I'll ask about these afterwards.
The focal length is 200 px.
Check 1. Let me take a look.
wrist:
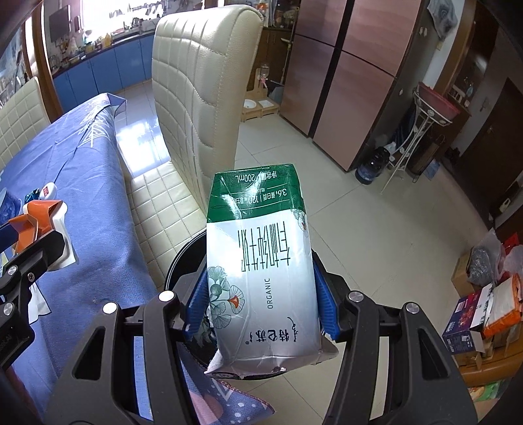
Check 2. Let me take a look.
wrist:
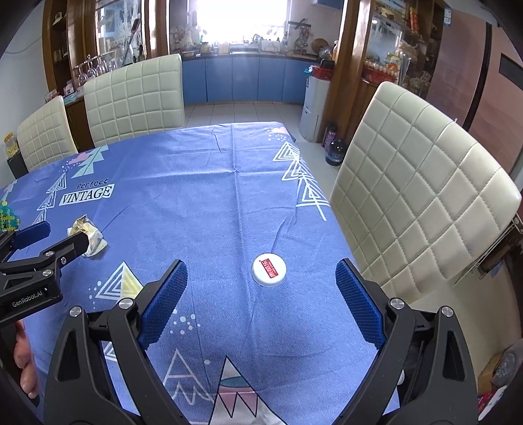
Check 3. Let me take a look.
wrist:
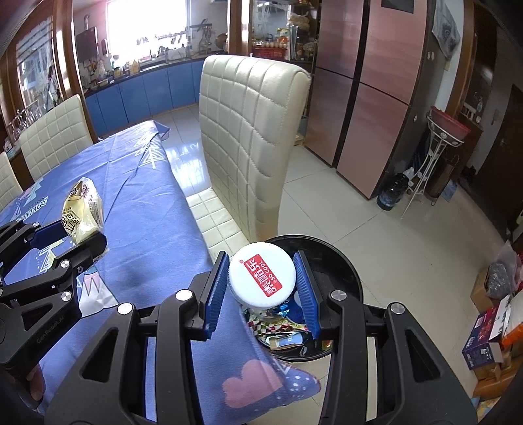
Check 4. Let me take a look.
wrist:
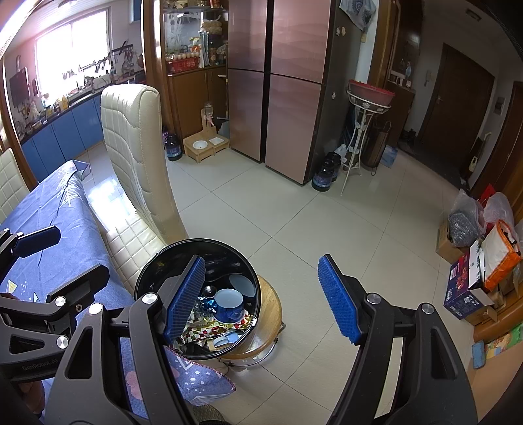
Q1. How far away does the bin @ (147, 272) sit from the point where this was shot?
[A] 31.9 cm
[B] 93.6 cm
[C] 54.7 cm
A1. [A] 31.9 cm

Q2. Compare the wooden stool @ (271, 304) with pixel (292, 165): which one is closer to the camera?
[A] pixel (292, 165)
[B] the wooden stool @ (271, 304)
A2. [B] the wooden stool @ (271, 304)

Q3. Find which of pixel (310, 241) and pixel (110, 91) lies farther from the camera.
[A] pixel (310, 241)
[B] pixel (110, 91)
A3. [A] pixel (310, 241)

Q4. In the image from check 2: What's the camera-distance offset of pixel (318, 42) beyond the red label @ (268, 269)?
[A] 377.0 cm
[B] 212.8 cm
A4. [B] 212.8 cm

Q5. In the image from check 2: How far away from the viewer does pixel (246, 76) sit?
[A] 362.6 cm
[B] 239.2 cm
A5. [B] 239.2 cm

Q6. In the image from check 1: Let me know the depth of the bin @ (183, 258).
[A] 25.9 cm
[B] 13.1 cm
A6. [A] 25.9 cm

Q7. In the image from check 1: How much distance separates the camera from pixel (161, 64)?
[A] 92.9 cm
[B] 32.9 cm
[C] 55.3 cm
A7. [B] 32.9 cm

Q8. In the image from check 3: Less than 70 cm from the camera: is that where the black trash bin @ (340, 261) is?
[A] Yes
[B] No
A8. [A] Yes

